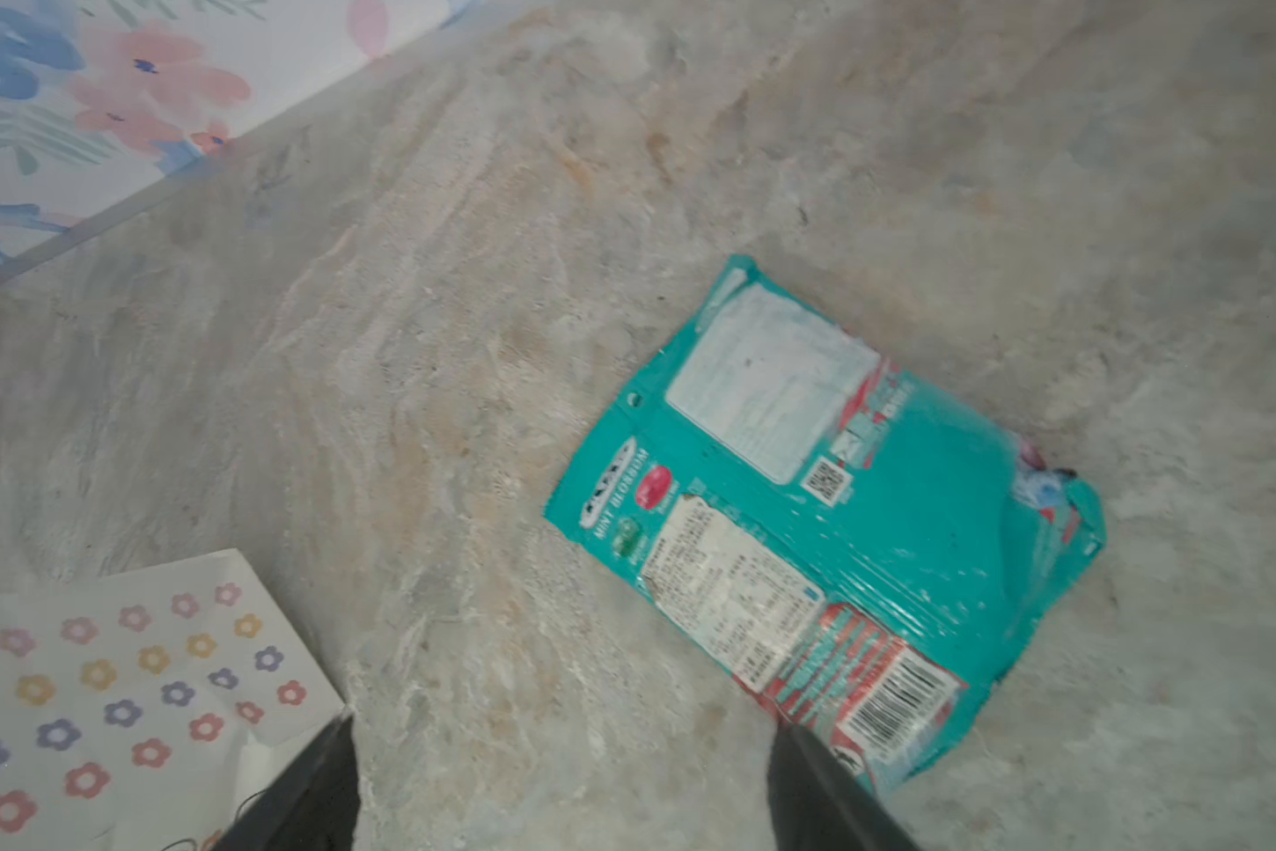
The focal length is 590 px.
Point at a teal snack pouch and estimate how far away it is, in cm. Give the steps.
Pixel: (859, 542)
Opposite edges: (717, 662), (925, 384)
Apparent size = √((925 − 717)² + (662 − 384)²) = 347 px
Actual size ≈ 12.5 cm
Distance from the camera = focal length × actual size ÷ apparent size = 590 × 12.5 ÷ 347 = 21.3 cm
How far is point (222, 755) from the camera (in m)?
0.279
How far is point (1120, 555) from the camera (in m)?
0.196
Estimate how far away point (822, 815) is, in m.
0.083
